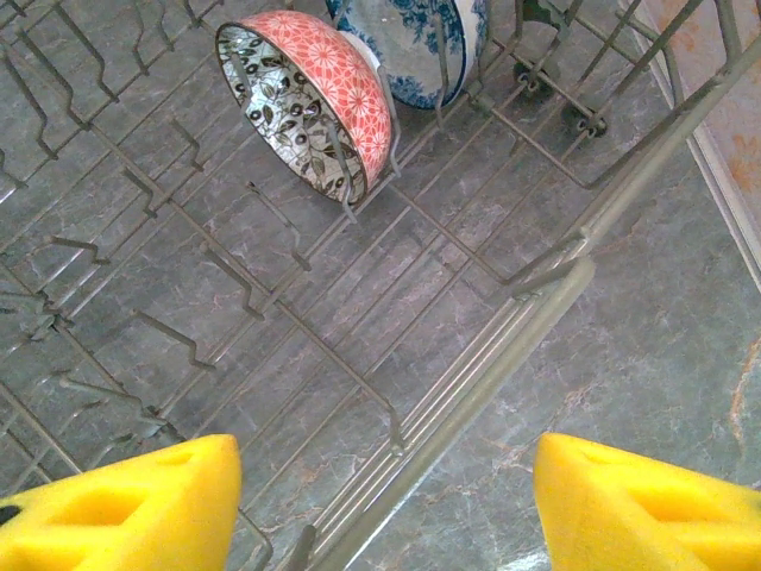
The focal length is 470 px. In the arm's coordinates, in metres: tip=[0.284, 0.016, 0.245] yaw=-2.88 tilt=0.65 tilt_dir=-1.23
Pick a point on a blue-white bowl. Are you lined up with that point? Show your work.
Blue-white bowl: at (410, 48)
Spot straight below the gripper: (405, 398)
Error right in the picture ~ 0.007 m
Error up in the picture ~ 0.239 m
Picture right, in the arm's axes = (cos(yaw), sin(yaw)) = (cos(-2.88), sin(-2.88)) = (-0.966, -0.259)
Picture up, in the arm's axes = (-sin(yaw), cos(yaw)) = (0.259, -0.966)
Move = error right * picture right + error up * picture up = 0.007 * (-0.966, -0.259) + 0.239 * (0.259, -0.966) = (0.055, -0.233) m
Target = tip + move = (0.284, 0.016) + (0.055, -0.233) = (0.339, -0.217) m
Distance to move = sqrt(0.055**2 + (-0.233)**2) = 0.239 m
Lined up (within 0.02 m)? 0.239 >= 0.02, so no
